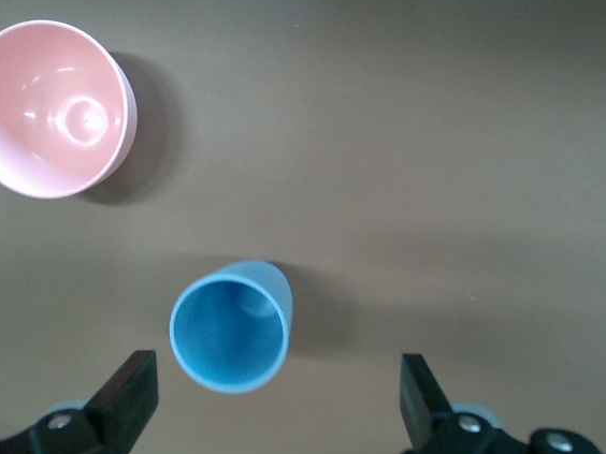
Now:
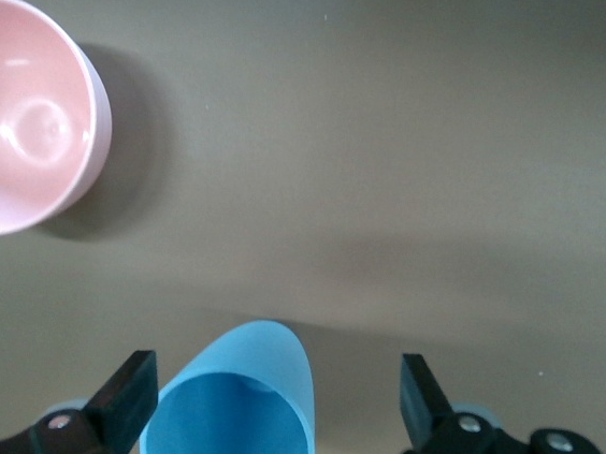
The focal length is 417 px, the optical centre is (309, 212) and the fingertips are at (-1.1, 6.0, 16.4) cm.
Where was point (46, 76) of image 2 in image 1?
[87, 79]
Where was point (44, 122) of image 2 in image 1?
[85, 114]
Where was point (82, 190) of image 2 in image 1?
[115, 166]
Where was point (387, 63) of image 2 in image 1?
[347, 61]
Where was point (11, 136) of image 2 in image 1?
[61, 125]
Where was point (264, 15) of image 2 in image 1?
[249, 25]
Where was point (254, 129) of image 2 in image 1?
[244, 114]
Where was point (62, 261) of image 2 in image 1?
[100, 220]
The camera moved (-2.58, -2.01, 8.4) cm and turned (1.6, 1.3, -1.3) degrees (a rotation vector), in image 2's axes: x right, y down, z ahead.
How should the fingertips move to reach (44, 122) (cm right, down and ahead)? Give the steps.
In image 1: (85, 114)
Lens distortion: small
Without the rotation = (85, 114) rotated by (-1.6, -1.3, 1.3) degrees = (76, 120)
Disparity in x = 76 - 44 = 32 px
Pixels from centre = 76 - 309 = -233 px
Depth = (focal length * move right - pixels from centre * move ahead) / disparity = (417 * (-2.58) - (-233) * 8.4) / 32 = (-1075.86 - (-1957.2)) / 32 = 881.34 / 32 = 27.5 cm
Right of the camera: about -17.7 cm
Down from the camera: about -6.0 cm
Offset = (right, down, depth) - fingertips = (-17.7, -6.0, 27.5) - (-1.1, 6.0, 16.4) = (-16.6, -12.0, 11.1) cm
Is that point where the fingertips would close? no
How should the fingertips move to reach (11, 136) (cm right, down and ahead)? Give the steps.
In image 1: (61, 125)
Lens distortion: small
Without the rotation = (61, 125) rotated by (-1.6, -1.3, 1.3) degrees = (51, 130)
Disparity in x = 51 - 11 = 40 px
Pixels from centre = 51 - 309 = -258 px
Depth = (focal length * move right - pixels from centre * move ahead) / disparity = (417 * (-2.58) - (-258) * 8.4) / 40 = (-1075.86 - (-2167.2)) / 40 = 1091.34 / 40 = 27.3 cm
Right of the camera: about -19.8 cm
Down from the camera: about -5.0 cm
Offset = (right, down, depth) - fingertips = (-19.8, -5.0, 27.3) - (-1.1, 6.0, 16.4) = (-18.7, -11.0, 10.9) cm
Is that point where the fingertips would close? no
